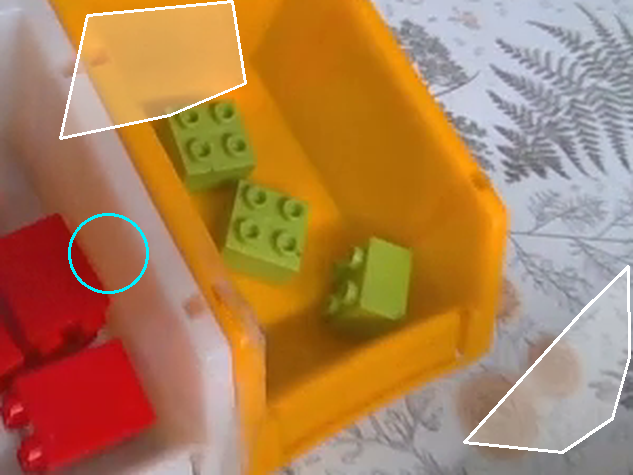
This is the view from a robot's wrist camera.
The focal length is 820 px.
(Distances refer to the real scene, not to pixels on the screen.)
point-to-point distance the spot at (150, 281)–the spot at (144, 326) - 23 mm
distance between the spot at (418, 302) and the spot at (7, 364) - 168 mm
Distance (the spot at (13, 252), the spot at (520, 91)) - 289 mm
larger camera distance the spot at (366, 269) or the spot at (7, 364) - the spot at (366, 269)
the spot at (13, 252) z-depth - 274 mm
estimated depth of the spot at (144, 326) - 267 mm
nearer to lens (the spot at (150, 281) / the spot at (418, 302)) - the spot at (150, 281)
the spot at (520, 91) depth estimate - 452 mm
